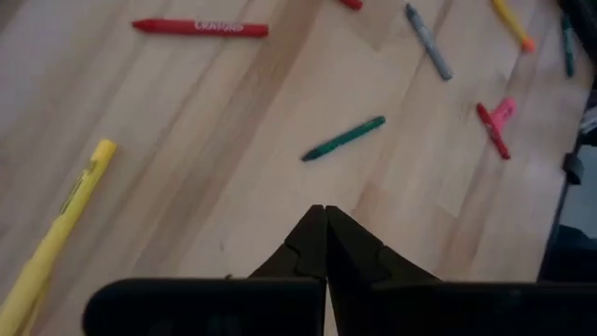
**In the wrist camera image, what side-to-side and up-down translation aligns the tool tip with the grey crayon @ (x=425, y=36)?
A) left 0.113 meters; down 0.078 meters
B) right 0.113 meters; down 0.078 meters
C) right 0.113 meters; up 0.078 meters
D) left 0.113 meters; up 0.078 meters**
C

**how far sideways is the yellow pen @ (x=20, y=304) from the tool tip
A) left 0.154 meters
B) right 0.154 meters**
A

**How far is it from the fingertips to the dark green crayon @ (x=361, y=130)?
A) 0.166 meters
B) 0.092 meters
C) 0.298 meters
D) 0.534 meters**
A

**move needed by the fingertips to reach the red crayon @ (x=187, y=27), gripper frame
A) right 0.083 meters; down 0.076 meters; forward 0.116 meters
B) left 0.083 meters; up 0.076 meters; forward 0.116 meters
C) left 0.083 meters; down 0.076 meters; forward 0.116 meters
D) right 0.083 meters; up 0.076 meters; forward 0.116 meters**
B

**In the image, to point at the yellow pen @ (x=20, y=304), up or down for the end effector?
A) up
B) down**
B

